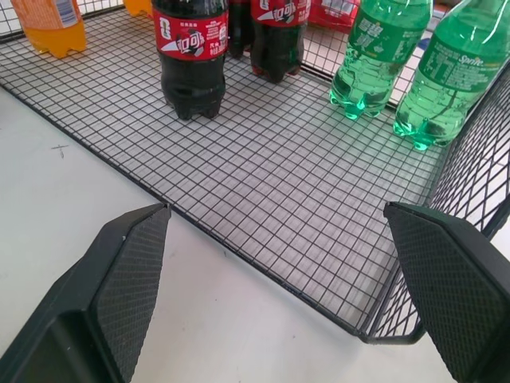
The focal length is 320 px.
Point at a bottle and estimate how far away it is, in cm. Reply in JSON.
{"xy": [388, 28], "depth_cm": 26.1}
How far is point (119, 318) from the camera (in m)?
0.06
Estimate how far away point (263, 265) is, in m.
0.22
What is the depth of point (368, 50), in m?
0.28
